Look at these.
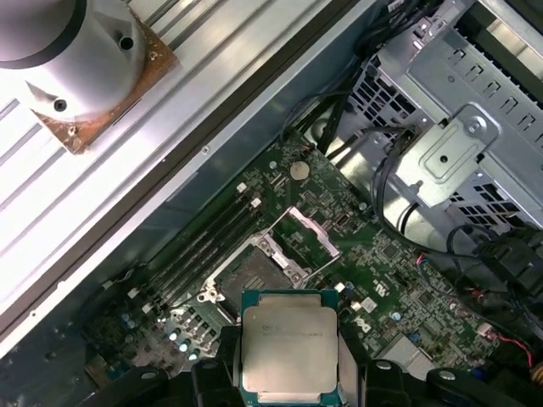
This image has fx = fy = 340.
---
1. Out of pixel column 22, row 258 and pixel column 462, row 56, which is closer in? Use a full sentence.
Between pixel column 462, row 56 and pixel column 22, row 258, the nearer to the camera turns out to be pixel column 462, row 56.
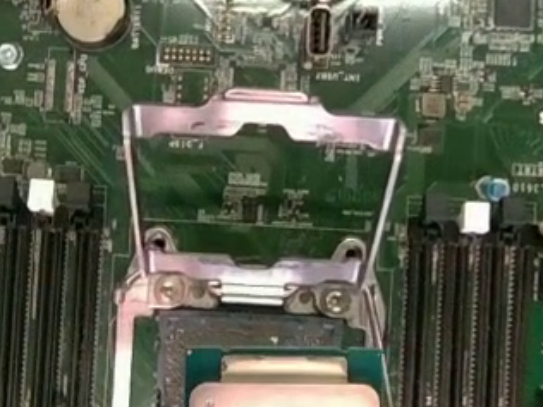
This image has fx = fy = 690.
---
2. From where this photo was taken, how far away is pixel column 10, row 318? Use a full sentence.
Pixel column 10, row 318 is at a depth of 19.1 centimeters.
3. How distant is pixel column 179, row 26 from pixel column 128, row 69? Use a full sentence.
Measured in 3D, the distance from pixel column 128, row 69 to pixel column 179, row 26 is 2.0 centimeters.
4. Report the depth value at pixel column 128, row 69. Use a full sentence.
The camera is separated from pixel column 128, row 69 by 19.5 centimeters.
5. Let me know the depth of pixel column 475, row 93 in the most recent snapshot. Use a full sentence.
Pixel column 475, row 93 in the most recent snapshot is at a depth of 19.9 centimeters.
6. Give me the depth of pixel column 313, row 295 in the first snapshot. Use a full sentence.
Seen from the camera, pixel column 313, row 295 in the first snapshot lies at a depth of 15.9 centimeters.
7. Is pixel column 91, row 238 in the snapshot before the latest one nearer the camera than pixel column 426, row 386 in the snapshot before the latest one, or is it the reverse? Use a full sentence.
Of pixel column 91, row 238 in the snapshot before the latest one and pixel column 426, row 386 in the snapshot before the latest one, the lower depth value goes to pixel column 426, row 386 in the snapshot before the latest one.
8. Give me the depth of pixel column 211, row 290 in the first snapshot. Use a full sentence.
The range from the camera to pixel column 211, row 290 in the first snapshot is 33.4 centimeters.
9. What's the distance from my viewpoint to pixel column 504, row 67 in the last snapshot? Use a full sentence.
The photo places pixel column 504, row 67 in the last snapshot at a depth of 20.0 centimeters.
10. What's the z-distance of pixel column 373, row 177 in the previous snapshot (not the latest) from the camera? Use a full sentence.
The camera sees pixel column 373, row 177 in the previous snapshot (not the latest) at a depth of 28.8 centimeters.
